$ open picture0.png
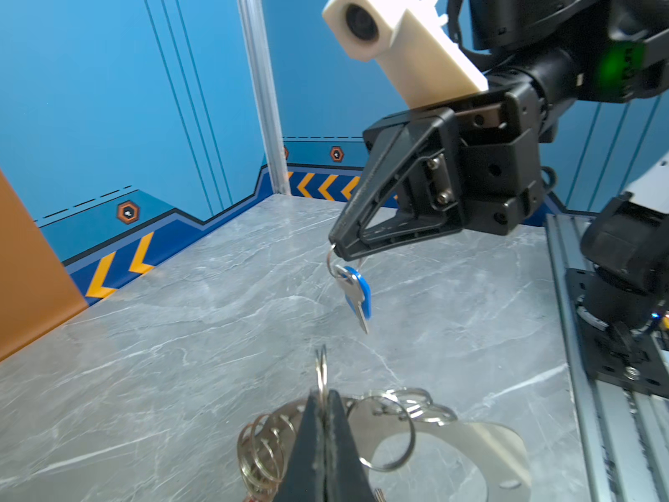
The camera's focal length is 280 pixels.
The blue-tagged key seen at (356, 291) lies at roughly 0.16 metres from the camera.
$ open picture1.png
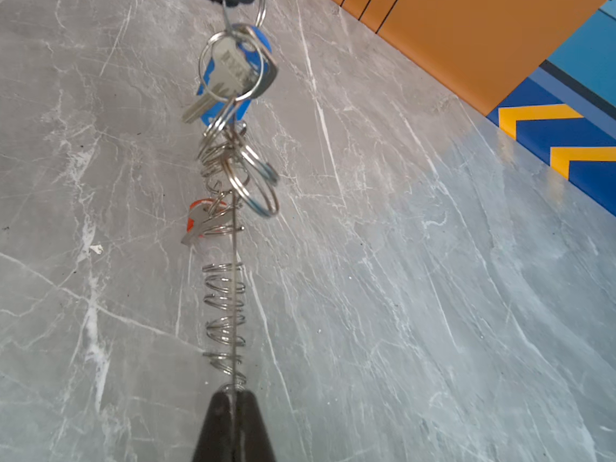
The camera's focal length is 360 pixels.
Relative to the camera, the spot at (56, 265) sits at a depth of 0.19 metres.
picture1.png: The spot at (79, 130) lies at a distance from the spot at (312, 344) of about 0.22 metres.
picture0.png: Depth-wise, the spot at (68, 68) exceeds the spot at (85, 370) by 0.06 metres.
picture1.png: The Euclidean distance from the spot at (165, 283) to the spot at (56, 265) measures 0.06 metres.
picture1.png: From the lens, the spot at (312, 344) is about 0.25 metres away.
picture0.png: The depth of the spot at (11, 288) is 0.43 metres.
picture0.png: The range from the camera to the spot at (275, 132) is 0.85 metres.
